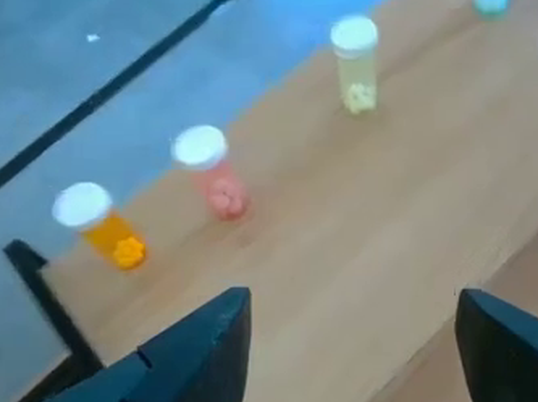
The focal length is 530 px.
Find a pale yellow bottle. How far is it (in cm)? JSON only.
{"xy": [356, 33], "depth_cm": 30.0}
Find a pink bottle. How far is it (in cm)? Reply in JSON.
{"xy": [201, 146], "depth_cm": 27.7}
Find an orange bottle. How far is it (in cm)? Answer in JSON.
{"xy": [83, 207], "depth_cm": 27.1}
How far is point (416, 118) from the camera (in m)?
0.340
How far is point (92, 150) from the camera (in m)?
1.636
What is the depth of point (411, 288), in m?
0.288
